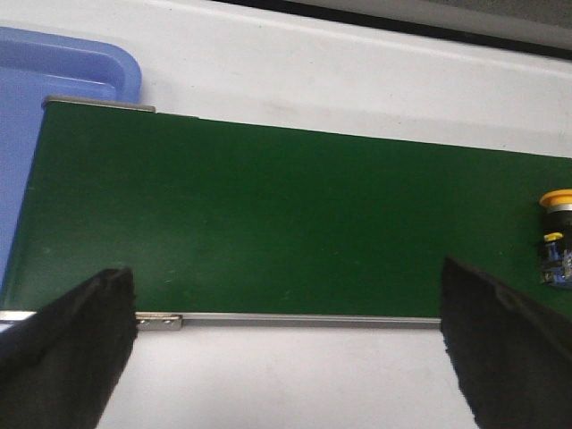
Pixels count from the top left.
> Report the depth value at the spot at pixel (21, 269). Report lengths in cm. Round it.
About 27 cm.
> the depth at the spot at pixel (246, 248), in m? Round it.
0.31 m, roughly.
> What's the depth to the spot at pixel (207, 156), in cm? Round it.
Roughly 33 cm.
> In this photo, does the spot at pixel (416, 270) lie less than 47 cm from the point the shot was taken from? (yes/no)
yes
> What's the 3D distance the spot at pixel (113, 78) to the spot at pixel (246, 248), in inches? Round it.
About 8 in.
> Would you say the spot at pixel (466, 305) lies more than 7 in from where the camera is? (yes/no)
no
